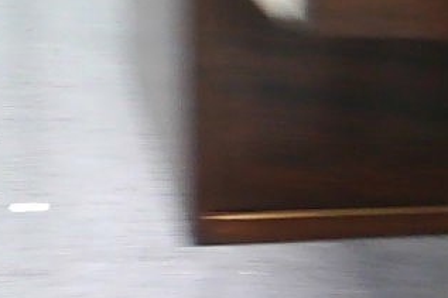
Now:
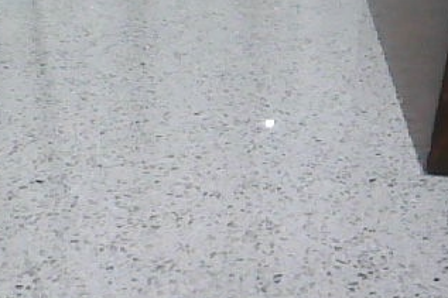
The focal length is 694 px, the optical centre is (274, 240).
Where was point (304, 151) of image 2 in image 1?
[68, 233]
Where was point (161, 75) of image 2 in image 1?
out of view
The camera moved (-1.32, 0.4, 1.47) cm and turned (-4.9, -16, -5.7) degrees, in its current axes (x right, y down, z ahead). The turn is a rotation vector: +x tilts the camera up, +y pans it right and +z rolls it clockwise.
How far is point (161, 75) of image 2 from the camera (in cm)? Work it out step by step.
Same point in image 1: out of view, so can't triangulate
Estimated depth ≈ 35.2 cm
